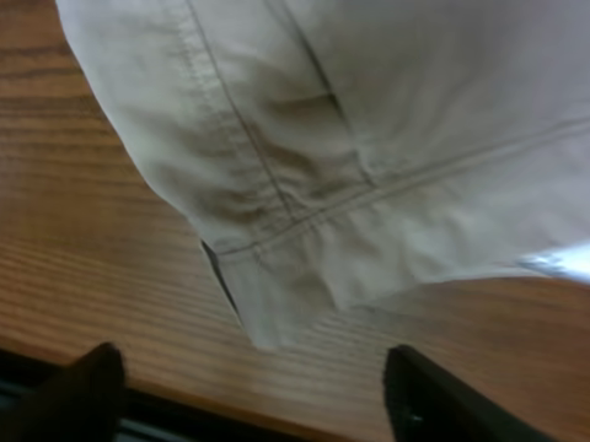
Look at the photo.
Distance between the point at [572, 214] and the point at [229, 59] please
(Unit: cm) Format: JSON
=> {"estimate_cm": 11.8}
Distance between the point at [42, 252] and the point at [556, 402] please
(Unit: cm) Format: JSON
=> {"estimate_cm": 25.3}
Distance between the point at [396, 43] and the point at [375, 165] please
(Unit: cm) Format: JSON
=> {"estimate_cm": 3.7}
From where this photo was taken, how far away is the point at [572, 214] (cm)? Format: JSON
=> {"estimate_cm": 13.3}
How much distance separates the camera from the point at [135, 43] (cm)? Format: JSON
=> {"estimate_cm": 12.1}
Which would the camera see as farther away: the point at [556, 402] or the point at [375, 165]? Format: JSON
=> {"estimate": "point at [556, 402]"}
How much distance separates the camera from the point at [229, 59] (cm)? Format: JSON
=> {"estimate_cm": 12.5}
